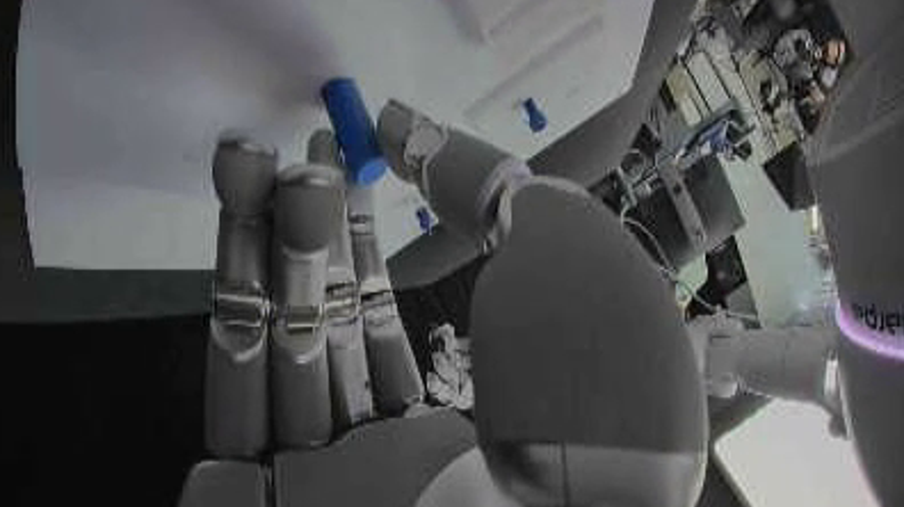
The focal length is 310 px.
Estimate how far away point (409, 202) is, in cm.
29.4
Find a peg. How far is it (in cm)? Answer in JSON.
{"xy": [348, 124], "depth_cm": 11.6}
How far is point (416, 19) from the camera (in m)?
0.122
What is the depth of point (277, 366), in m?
0.078
